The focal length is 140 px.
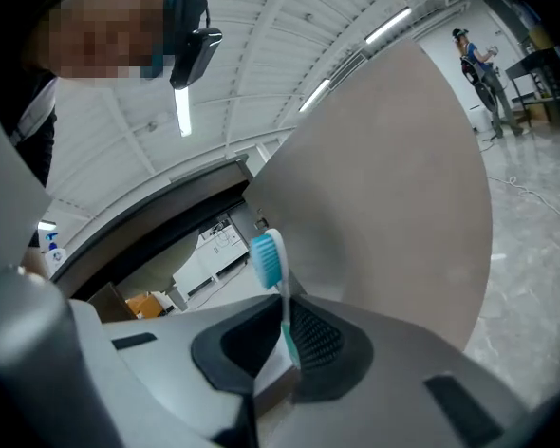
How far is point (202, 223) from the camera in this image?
28.9cm

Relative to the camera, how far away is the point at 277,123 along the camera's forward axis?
393.6cm

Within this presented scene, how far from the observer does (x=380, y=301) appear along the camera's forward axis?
0.192m

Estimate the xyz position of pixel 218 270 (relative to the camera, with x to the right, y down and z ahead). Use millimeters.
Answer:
(-1199, 912, 2608)

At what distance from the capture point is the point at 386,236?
139mm

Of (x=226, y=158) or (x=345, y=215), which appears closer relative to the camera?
(x=345, y=215)

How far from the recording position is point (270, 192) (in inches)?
9.78

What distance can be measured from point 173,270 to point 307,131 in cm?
54.8

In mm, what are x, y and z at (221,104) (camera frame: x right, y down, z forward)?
(-1177, -2362, 2268)

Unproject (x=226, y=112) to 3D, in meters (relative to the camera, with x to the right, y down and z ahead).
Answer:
(-1.172, -2.399, 2.548)

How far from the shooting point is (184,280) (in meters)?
2.662

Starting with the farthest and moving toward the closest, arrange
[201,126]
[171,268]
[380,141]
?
[201,126]
[171,268]
[380,141]

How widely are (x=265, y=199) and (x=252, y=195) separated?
0.044 m

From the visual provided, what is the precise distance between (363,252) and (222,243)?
2.836 m

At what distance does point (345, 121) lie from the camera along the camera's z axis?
0.368ft

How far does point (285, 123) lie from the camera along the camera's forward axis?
163.79 inches

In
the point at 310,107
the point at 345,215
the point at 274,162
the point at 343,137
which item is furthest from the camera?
the point at 310,107

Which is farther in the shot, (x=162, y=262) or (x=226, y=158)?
(x=226, y=158)

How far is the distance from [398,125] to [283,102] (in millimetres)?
4387

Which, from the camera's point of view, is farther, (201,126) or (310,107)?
(310,107)

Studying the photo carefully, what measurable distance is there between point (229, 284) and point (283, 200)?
7.344 ft

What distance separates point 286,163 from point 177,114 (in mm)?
2568

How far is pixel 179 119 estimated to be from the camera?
166.9 centimetres
